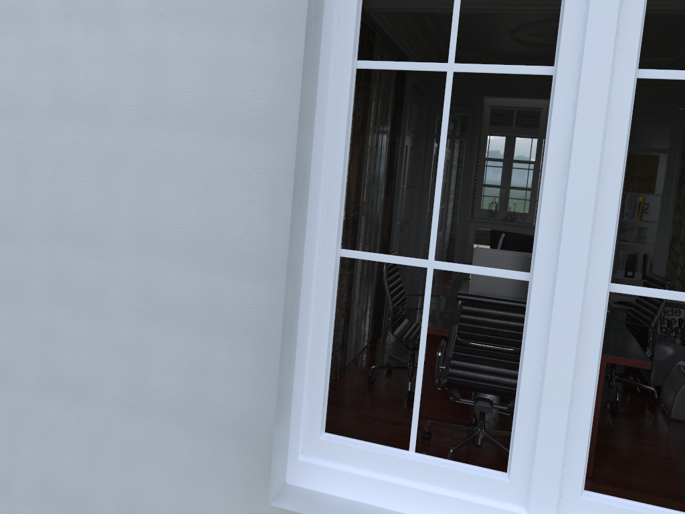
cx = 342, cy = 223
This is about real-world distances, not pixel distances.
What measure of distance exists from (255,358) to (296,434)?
300mm

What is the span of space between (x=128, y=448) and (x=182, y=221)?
858 millimetres

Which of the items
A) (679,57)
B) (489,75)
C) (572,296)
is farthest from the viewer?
(489,75)

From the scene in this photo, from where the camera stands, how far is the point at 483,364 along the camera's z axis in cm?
341

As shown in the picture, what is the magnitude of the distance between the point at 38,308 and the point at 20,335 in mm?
141

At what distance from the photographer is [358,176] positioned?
457 centimetres

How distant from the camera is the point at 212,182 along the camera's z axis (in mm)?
1971

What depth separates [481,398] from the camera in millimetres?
3569

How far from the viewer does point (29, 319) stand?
7.33 feet

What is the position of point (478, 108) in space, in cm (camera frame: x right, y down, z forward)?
(161, -137, 700)

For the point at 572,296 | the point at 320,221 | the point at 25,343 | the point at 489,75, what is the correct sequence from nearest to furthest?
the point at 572,296 → the point at 320,221 → the point at 25,343 → the point at 489,75

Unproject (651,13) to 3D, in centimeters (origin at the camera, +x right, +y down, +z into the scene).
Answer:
(192, -131, 368)

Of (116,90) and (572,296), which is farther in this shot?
(116,90)

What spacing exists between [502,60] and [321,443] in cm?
566

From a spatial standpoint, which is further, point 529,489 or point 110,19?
point 110,19

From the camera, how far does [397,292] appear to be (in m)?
4.70

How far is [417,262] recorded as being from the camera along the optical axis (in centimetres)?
169

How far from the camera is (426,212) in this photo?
7274 millimetres

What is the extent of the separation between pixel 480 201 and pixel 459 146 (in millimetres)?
3601

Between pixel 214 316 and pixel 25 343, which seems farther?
pixel 25 343

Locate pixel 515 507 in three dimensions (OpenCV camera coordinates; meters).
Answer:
(0.47, 0.77, 1.62)

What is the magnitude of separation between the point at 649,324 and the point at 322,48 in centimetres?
400

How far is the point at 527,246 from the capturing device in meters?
5.34
